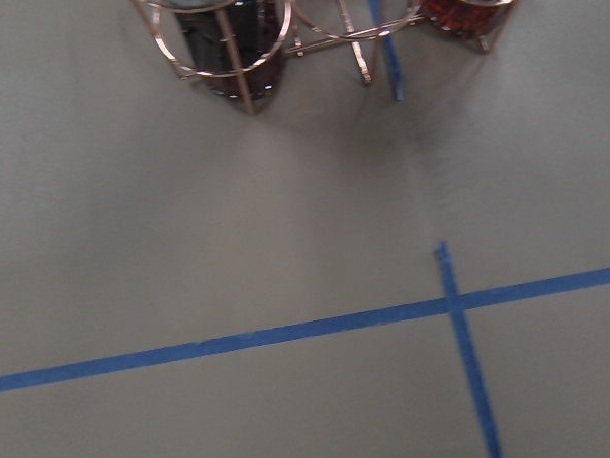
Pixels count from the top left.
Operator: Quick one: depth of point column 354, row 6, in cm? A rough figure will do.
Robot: That's 36 cm.
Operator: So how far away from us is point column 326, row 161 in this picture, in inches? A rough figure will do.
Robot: Roughly 13 in.
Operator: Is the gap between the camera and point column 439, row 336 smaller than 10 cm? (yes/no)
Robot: No
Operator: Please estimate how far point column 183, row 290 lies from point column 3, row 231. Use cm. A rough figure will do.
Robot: roughly 14 cm
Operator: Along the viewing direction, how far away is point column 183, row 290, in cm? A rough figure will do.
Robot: About 31 cm from the camera.
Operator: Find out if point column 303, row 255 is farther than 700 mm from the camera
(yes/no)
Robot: No
